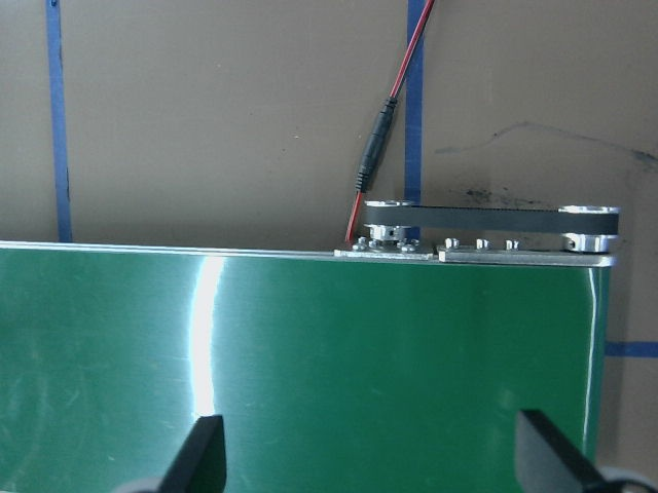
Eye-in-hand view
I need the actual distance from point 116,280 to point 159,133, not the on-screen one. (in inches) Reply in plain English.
Best guess: 4.4 inches.
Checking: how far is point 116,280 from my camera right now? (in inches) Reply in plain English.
It's roughly 10.3 inches from the lens.
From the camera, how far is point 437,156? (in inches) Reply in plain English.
About 11.5 inches.
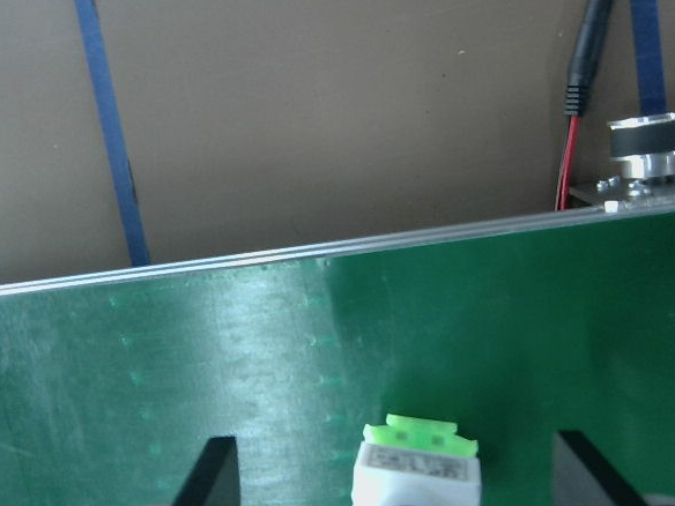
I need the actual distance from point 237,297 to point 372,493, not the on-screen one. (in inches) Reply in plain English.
Best guess: 3.2 inches.
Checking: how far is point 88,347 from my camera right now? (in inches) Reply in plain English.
It's roughly 8.2 inches from the lens.
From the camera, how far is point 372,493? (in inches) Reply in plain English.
About 6.9 inches.
